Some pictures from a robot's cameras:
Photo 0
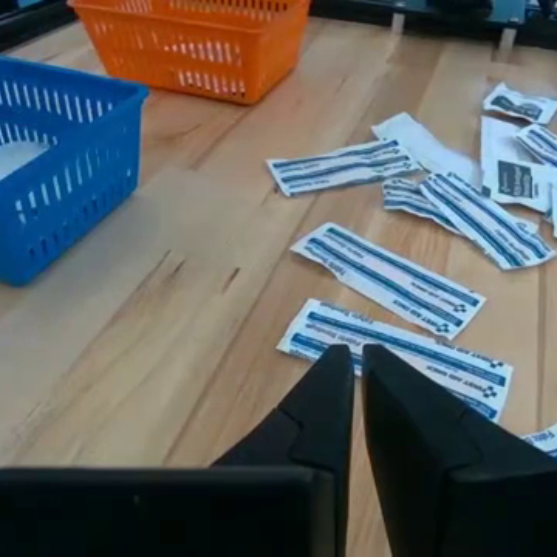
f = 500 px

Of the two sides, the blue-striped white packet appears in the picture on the right.
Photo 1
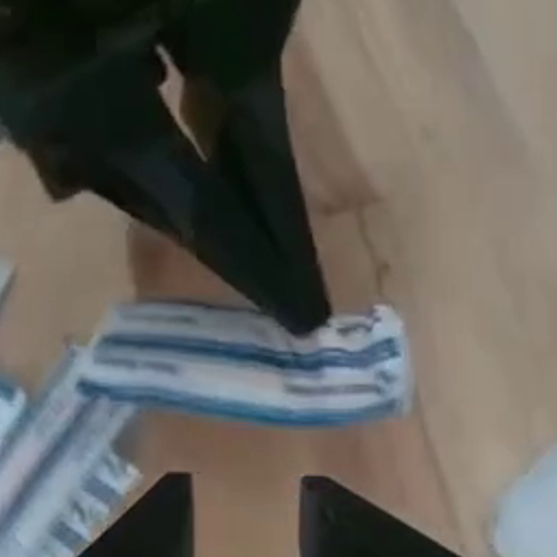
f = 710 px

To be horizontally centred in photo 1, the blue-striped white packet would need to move right.
